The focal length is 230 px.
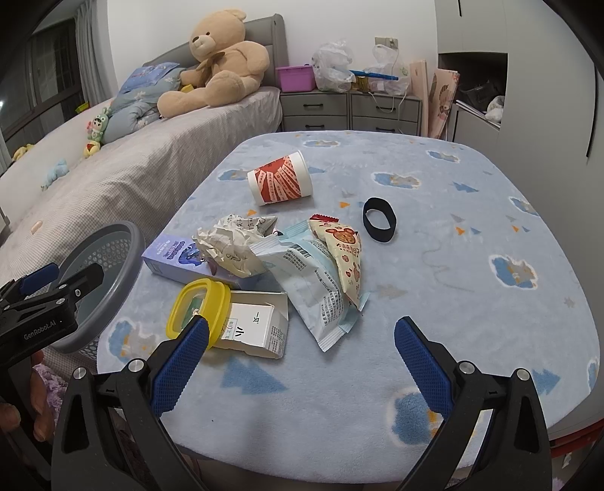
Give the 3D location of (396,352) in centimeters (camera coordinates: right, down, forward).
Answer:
(7.9, 8.4, 17.2)

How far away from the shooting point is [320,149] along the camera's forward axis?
48.2 centimetres

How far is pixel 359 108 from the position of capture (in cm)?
125.1

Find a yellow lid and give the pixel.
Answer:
(198, 308)

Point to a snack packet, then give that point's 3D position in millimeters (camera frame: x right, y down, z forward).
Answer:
(345, 257), at (35, 3, 186)

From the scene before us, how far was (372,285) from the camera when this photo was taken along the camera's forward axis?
0.223m

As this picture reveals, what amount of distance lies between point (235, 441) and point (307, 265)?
156 mm

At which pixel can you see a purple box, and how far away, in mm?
[170, 259], 229 mm

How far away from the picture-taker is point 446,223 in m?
0.278

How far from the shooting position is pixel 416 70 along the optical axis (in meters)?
1.012

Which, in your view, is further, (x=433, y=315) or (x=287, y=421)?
(x=433, y=315)

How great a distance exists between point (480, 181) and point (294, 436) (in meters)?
0.525

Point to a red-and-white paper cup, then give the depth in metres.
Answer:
(281, 183), 0.299 metres

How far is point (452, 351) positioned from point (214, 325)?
0.206 metres

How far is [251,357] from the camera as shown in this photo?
0.181 m

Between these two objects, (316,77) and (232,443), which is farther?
(316,77)

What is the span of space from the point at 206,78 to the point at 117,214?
4.143 feet

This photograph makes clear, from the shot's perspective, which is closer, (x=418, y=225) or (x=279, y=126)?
(x=418, y=225)

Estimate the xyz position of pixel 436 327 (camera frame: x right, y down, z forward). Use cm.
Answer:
(12.5, 6.9, 18.1)

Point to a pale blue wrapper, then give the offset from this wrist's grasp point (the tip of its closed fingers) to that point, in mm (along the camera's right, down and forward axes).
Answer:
(313, 279), offset (7, -15, 56)

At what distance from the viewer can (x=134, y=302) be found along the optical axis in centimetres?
22.7

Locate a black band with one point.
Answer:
(379, 219)

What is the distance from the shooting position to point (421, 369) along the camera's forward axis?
8.0 centimetres
